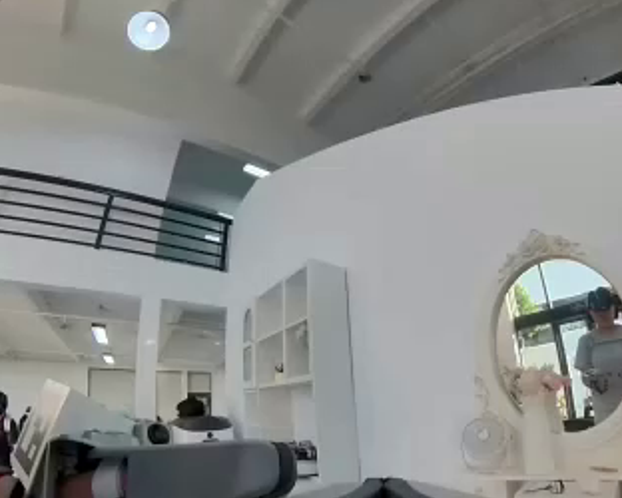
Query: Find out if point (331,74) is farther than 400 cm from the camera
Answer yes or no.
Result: Yes
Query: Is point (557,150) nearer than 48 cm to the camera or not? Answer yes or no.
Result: No
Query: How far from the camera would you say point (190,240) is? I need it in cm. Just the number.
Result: 399.9
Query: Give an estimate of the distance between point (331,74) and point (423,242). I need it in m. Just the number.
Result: 4.800
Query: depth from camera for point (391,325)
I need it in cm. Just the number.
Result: 136.1
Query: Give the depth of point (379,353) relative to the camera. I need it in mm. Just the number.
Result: 1371
